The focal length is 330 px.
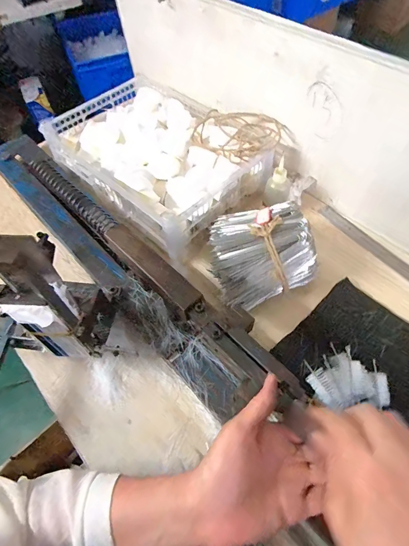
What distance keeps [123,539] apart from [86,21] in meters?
2.365

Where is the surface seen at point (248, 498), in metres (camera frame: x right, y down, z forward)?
(0.035, 0.180, 0.261)

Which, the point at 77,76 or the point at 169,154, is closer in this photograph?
the point at 169,154

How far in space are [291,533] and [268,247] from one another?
1.153 feet

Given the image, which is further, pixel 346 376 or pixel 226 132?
pixel 226 132

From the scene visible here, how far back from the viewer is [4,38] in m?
1.560

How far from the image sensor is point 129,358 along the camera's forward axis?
0.497 meters

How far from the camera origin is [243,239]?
51.0cm

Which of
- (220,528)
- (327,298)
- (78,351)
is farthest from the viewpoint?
(327,298)

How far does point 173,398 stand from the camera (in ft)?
1.517

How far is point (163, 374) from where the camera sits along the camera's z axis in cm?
48.3

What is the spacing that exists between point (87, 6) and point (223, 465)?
2435 millimetres

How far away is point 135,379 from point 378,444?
0.341 meters

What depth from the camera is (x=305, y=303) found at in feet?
1.730

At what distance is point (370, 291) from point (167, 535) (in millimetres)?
443

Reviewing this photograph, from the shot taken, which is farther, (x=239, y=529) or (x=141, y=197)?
(x=141, y=197)

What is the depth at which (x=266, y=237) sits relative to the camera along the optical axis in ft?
1.602

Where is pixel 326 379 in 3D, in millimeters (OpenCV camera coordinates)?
(159, 140, 426)

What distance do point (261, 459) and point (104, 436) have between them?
9.97 inches

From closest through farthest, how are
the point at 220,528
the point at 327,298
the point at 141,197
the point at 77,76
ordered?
the point at 220,528 → the point at 327,298 → the point at 141,197 → the point at 77,76

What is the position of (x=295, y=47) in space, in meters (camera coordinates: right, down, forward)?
(0.142, -0.353, 0.511)

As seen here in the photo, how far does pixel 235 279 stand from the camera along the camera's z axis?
0.487m

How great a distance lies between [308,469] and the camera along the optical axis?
11.12 inches
